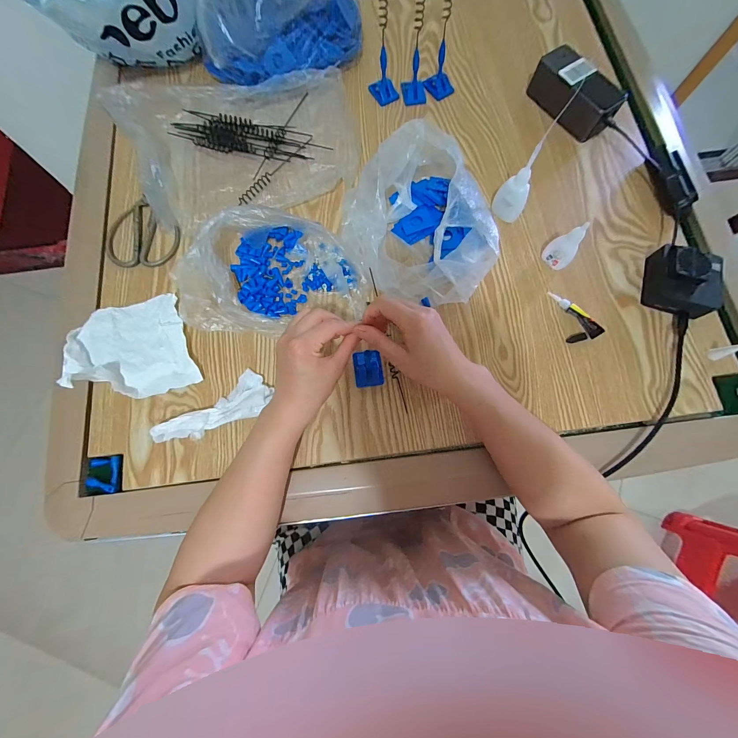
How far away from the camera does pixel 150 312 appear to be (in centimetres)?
42.0

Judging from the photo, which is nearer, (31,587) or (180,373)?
(180,373)

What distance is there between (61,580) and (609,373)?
6.262 feet

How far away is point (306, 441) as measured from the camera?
38.6 cm

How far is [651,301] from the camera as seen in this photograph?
429 mm

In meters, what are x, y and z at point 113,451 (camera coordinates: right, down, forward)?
(-0.300, 0.097, 0.383)

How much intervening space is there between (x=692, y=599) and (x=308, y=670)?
273mm

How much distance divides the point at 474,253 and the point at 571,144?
0.846 ft

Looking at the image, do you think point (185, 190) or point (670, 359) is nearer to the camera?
point (670, 359)

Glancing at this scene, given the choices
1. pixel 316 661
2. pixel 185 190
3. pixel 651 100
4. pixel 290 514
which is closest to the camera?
pixel 316 661

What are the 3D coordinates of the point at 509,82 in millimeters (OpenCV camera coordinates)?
(226, -459, 523)

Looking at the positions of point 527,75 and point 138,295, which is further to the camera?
point 527,75

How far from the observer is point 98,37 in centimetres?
44.1

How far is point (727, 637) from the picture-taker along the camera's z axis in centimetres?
20.2

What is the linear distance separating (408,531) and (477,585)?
0.176 meters

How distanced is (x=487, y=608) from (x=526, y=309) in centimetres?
33.7

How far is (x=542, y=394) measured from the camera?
40.2cm

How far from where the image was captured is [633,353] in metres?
0.416

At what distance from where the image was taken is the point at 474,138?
496mm

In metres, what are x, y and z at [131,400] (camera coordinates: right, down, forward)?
(-0.289, 0.038, 0.397)

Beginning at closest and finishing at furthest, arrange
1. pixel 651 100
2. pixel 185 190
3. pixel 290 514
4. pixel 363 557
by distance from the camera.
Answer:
pixel 290 514, pixel 363 557, pixel 185 190, pixel 651 100

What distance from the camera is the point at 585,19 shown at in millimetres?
559

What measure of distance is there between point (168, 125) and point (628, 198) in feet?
2.277
